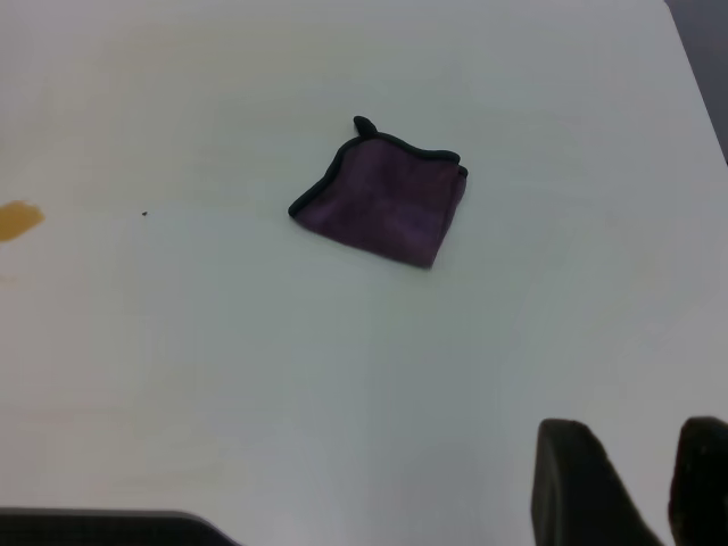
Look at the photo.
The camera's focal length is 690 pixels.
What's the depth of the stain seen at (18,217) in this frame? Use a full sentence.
The distance between the lens and the stain seen at (18,217) is 577 mm.

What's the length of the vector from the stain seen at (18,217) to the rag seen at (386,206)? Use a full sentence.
The distance separating the stain seen at (18,217) and the rag seen at (386,206) is roughly 304 mm.

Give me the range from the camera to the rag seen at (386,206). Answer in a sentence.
The distance from the camera to the rag seen at (386,206) comes out to 580 mm.

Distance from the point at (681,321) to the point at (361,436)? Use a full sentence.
The straight-line distance between the point at (361,436) and the point at (681,321) is 271 mm.

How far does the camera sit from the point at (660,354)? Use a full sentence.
The range from the camera to the point at (660,354) is 532 mm.

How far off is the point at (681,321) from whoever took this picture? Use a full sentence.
The point at (681,321) lies at roughly 548 mm from the camera.

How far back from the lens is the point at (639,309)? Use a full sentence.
The point at (639,309) has a depth from the camera of 553 mm.

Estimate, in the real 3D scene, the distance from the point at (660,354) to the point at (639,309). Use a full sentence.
The actual distance between the point at (660,354) and the point at (639,309) is close to 40 mm.

